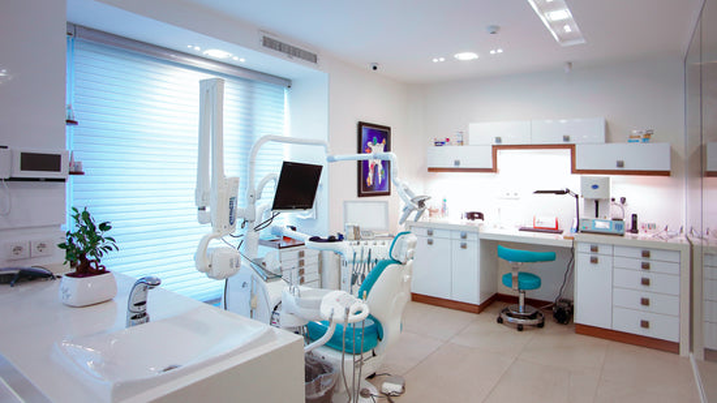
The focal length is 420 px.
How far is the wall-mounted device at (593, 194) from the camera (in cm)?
403.5
